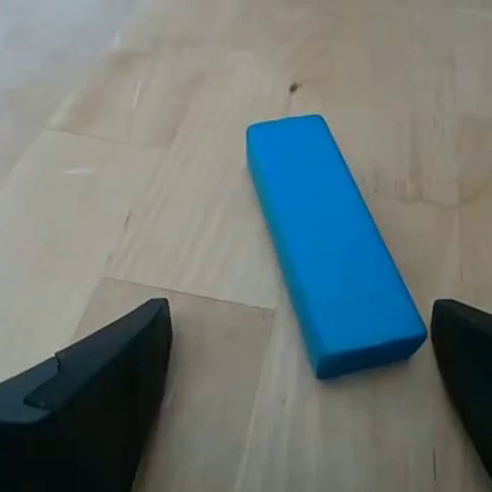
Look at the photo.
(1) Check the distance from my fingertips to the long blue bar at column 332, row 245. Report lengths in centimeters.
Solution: 2.2
